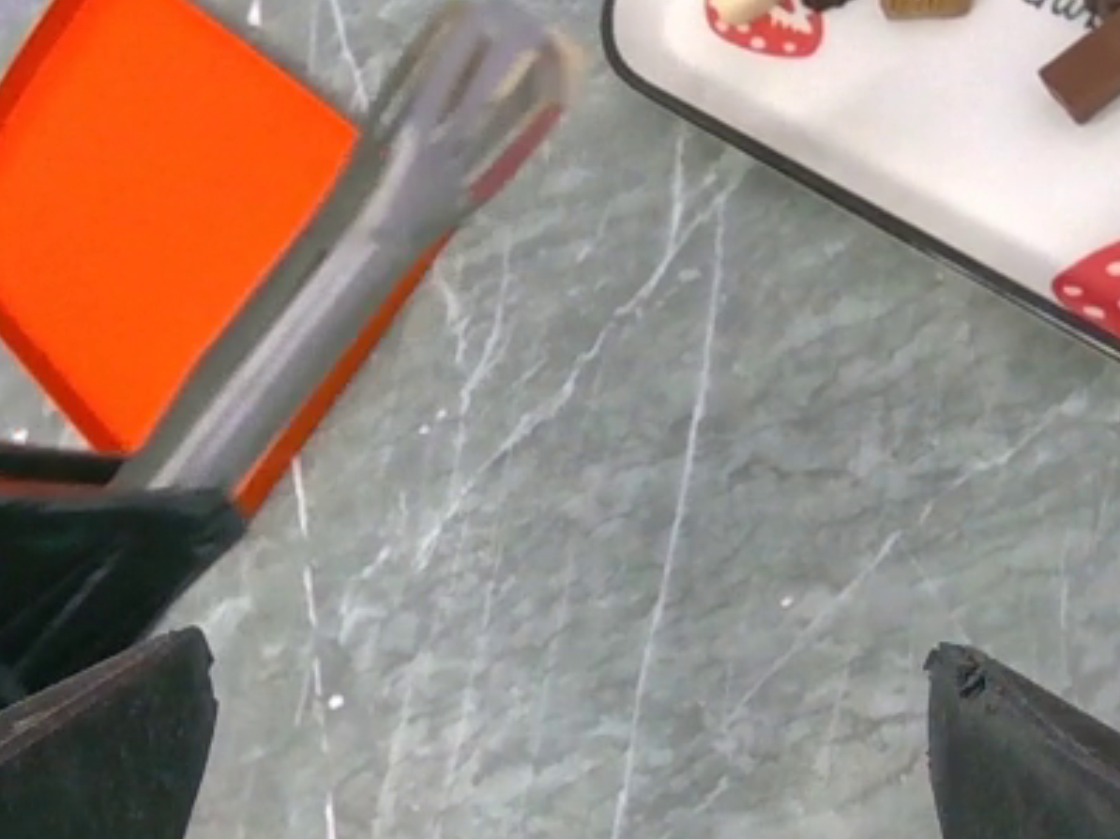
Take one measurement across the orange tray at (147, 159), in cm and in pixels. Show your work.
Actual size ≈ 20.4 cm
Opposite edges: (8, 345), (233, 35)
Size in pixels = √((233 - 8)² + (345 - 35)²) = 383 px
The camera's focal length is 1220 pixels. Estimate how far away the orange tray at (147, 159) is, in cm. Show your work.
Distance from the camera = focal length × actual size / size in pixels = 1220 × 20.4 / 383 = 65.0 cm
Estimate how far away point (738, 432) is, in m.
0.462
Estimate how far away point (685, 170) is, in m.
0.494
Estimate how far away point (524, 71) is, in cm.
30.3
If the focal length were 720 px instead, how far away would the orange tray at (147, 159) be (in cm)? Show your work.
Distance from the camera = focal length × actual size / size in pixels = 720 × 20.4 / 383 = 38.3 cm
